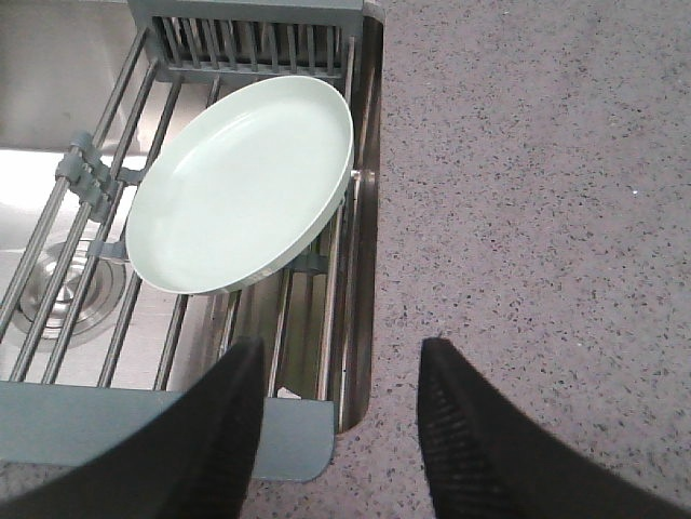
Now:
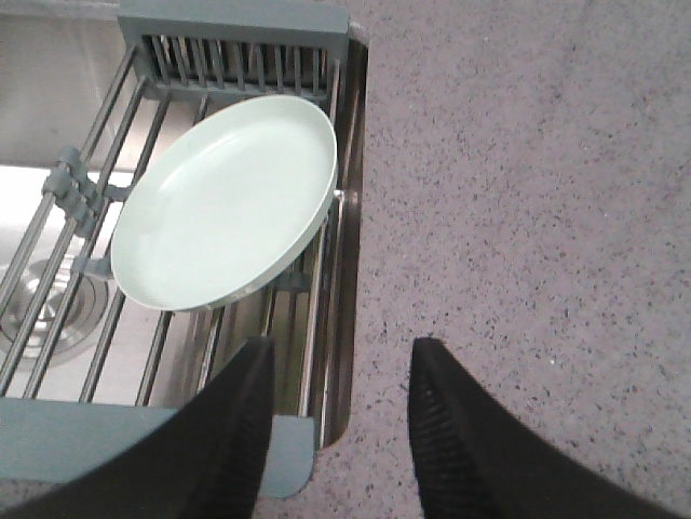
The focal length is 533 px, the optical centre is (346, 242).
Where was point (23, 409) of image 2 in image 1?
[41, 394]
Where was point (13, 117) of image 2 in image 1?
[27, 103]
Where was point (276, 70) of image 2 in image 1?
[290, 50]
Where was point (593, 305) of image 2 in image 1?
[622, 286]
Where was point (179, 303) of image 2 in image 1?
[195, 286]
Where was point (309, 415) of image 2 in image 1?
[328, 398]
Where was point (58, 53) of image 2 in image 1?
[70, 36]
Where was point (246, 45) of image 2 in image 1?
[258, 25]
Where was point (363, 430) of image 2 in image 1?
[383, 414]
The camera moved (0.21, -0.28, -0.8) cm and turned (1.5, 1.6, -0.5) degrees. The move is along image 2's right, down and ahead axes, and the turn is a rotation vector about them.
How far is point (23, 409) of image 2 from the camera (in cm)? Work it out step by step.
Same point in image 1: (41, 394)
Lens distortion: small
Corrected for the turn = (41, 394) rotated by (-1.5, -1.6, 0.5) degrees = (17, 409)
Disparity in x = 17 - 23 = -6 px, too small to triangulate
Depth: about 26.4 cm
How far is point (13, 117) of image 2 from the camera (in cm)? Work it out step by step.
Same point in image 1: (27, 103)
Lens distortion: small
Corrected for the turn = (27, 103) rotated by (-1.5, -1.6, 0.5) degrees = (10, 113)
Disparity in y = 113 - 117 = -4 px, too small to triangulate
Depth: about 56.8 cm
